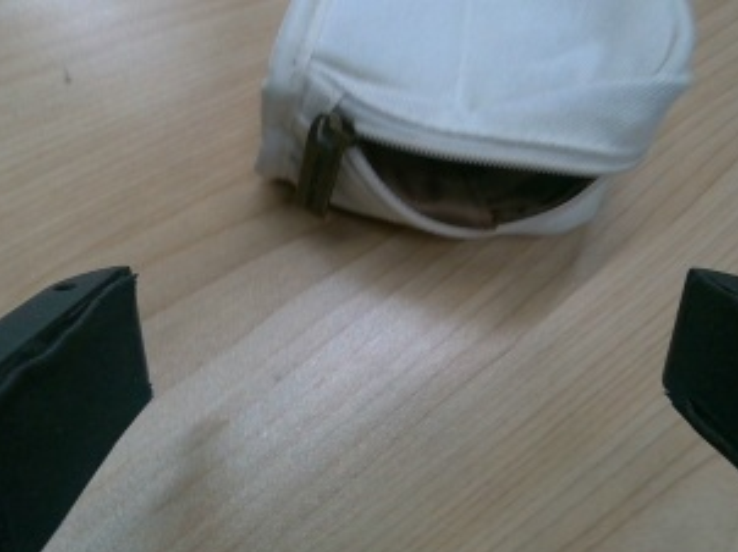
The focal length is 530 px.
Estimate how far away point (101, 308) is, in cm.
7.7
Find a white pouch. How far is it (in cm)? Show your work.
Pixel: (460, 111)
Edge pixels: (262, 118), (661, 118)
Apparent span = 661 - 262 = 399 px
True span: about 9.2 cm
Depth = focal length * true span / apparent span = 530 * 9.2 / 399 = 12.2 cm
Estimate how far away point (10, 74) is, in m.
0.168
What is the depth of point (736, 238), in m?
0.159
